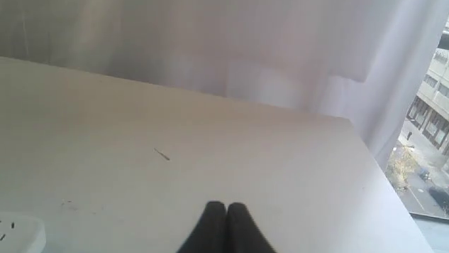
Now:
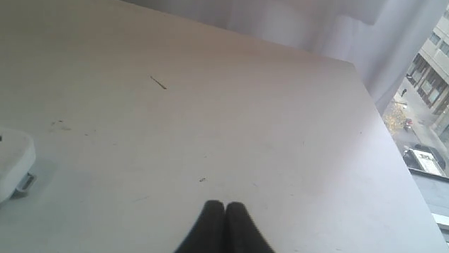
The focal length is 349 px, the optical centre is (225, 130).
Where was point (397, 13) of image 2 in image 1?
[384, 69]
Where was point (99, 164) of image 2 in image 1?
[106, 243]
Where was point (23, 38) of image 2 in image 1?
[35, 123]
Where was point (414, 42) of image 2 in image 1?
[407, 92]
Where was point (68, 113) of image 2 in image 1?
[76, 193]
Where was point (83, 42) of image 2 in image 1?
[91, 122]
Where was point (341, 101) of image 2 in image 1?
[341, 157]
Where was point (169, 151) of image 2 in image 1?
[174, 223]
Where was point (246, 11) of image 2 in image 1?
[242, 78]
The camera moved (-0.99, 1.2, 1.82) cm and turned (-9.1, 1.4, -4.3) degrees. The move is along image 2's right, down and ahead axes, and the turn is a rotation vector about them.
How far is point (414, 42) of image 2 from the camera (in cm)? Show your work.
Same point in image 1: (407, 92)
Lens distortion: small
Corrected for the turn = (407, 92) rotated by (9.1, -1.4, 4.3) degrees = (406, 49)
Shift in x = 406 − 414 = -8 px, too small to triangulate
Depth by eye ≈ 65.3 cm
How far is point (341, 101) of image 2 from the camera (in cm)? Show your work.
Same point in image 1: (341, 157)
Lens distortion: small
Corrected for the turn = (341, 157) rotated by (9.1, -1.4, 4.3) degrees = (331, 110)
Shift in x = 331 − 341 = -10 px
Pixels from centre = 331 − 225 = 106 px
Depth = (focal length × move right − pixels from centre × move ahead) ÷ shift = (349 × (-0.99) − 106 × 1.82) ÷ (-10) = (-345.51 − 192.92) ÷ (-10) = -538.43 ÷ (-10) = 53.8 cm
